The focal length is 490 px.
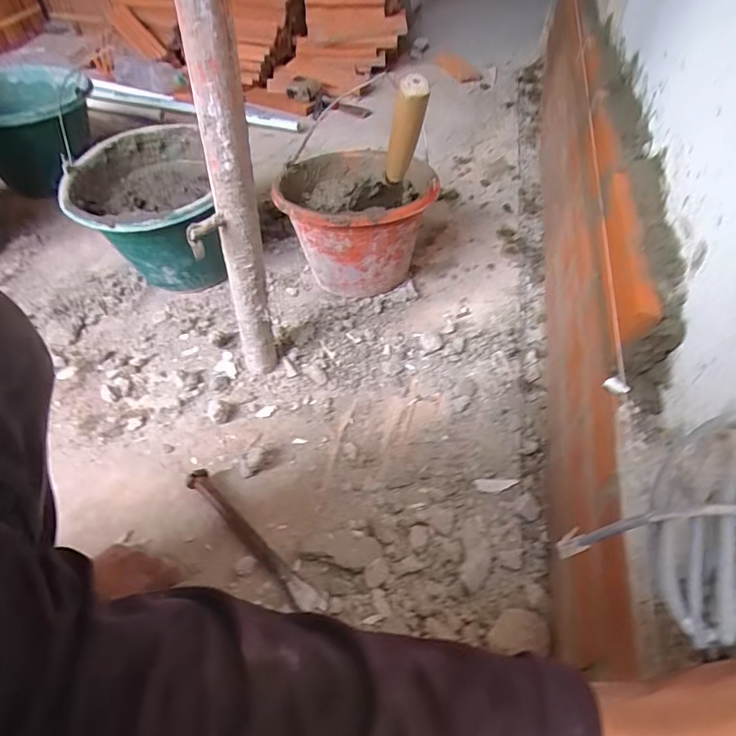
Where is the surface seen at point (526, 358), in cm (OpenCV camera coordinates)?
(23.0, -1.4, 71.5)

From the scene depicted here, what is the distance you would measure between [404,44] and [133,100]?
83.1 centimetres

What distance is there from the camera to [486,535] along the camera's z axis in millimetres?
537

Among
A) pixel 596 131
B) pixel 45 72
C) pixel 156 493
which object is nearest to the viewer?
pixel 156 493

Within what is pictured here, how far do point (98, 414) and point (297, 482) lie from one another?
293 mm

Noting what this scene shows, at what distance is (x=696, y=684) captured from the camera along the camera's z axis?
0.582 ft

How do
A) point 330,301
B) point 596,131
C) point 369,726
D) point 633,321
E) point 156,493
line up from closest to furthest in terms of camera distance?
point 369,726 → point 633,321 → point 156,493 → point 596,131 → point 330,301

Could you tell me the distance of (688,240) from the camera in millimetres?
413

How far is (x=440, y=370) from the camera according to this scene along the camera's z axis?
27.53 inches

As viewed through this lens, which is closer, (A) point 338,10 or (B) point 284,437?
(B) point 284,437

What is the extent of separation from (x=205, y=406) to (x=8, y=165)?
0.66m

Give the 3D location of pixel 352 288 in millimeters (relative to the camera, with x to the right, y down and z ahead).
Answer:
(-23, -123, 764)

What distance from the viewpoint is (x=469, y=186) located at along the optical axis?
3.373 ft

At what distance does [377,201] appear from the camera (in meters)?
0.66

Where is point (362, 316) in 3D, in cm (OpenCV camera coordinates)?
(-0.8, -7.8, 75.8)

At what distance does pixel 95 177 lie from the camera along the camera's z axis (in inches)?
30.32

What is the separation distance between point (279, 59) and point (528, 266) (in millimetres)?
1143

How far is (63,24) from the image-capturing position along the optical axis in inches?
68.67

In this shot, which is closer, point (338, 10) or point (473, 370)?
point (473, 370)

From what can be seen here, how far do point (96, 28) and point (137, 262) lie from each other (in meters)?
1.29

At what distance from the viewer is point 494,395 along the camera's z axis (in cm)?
66.8

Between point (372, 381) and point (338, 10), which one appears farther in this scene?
point (338, 10)

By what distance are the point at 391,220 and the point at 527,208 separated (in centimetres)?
44.5
